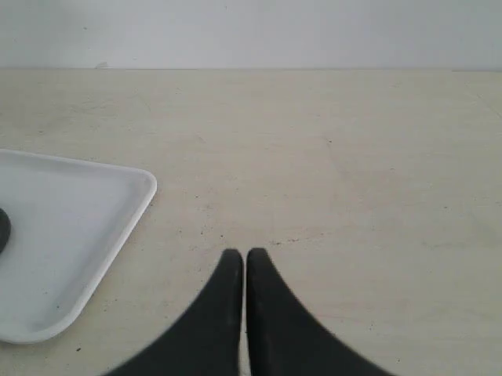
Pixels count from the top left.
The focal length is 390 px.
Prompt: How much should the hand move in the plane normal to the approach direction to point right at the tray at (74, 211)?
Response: 166 mm to the left, 95 mm down

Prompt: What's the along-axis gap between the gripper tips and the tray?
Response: 238 mm

